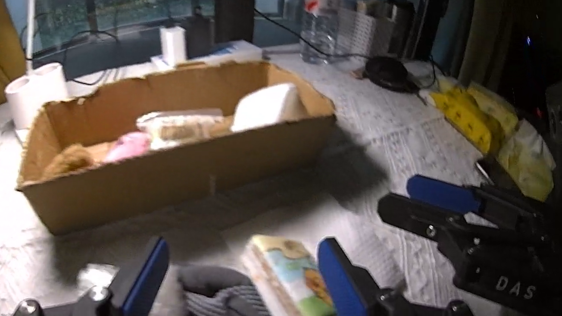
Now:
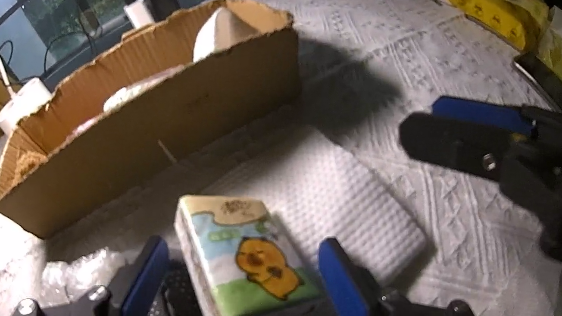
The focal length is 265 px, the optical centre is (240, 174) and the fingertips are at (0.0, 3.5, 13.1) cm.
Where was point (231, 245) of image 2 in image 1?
[299, 273]
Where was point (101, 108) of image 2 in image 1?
[134, 122]
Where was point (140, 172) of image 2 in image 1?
[181, 196]
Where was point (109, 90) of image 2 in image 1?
[146, 108]
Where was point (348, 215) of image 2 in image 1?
[357, 256]
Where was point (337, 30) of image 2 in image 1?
[343, 113]
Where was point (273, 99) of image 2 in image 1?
[299, 164]
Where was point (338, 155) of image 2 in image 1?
[350, 217]
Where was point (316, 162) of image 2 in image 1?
[334, 219]
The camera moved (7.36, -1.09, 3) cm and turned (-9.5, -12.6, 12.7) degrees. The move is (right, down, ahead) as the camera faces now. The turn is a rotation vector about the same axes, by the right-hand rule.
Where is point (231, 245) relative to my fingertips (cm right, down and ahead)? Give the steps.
Match in image 1: (299, 273)
Lens distortion: small
With the camera's turn undone = (299, 273) rotated by (9.5, 12.6, -12.7) degrees = (377, 209)
Shift in x = 377 - 231 = 146 px
Pixels from centre = 377 - 240 = 137 px
Depth = (focal length · move right - pixels from centre · move ahead) / shift = (265 · 7.36 - 137 · 3) / 146 = (1950.4 - 411) / 146 = 1539.4 / 146 = 10.5 cm
Right of the camera = (x - centre x) · depth / focal length = (231 - 240) · 10.5 / 265 = -0.4 cm
Down from the camera = (y - centre y) · depth / focal length = (245 - 174) · 10.5 / 265 = 2.8 cm
Offset = (right, down, depth) - fingertips = (-0.4, 2.8, 10.5) - (0.0, 3.5, 13.1) = (-0.4, -0.7, -2.6) cm
Between the fingers? maybe
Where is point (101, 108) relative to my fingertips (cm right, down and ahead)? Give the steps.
Match in image 1: (134, 122)
Lens distortion: too large to triangulate
Estimated depth ≈ 24.4 cm
Right of the camera ≈ -14.6 cm
Down from the camera ≈ -7.0 cm
Offset = (right, down, depth) - fingertips = (-14.6, -7.0, 24.4) - (0.0, 3.5, 13.1) = (-14.6, -10.5, 11.3) cm
Between the fingers? no
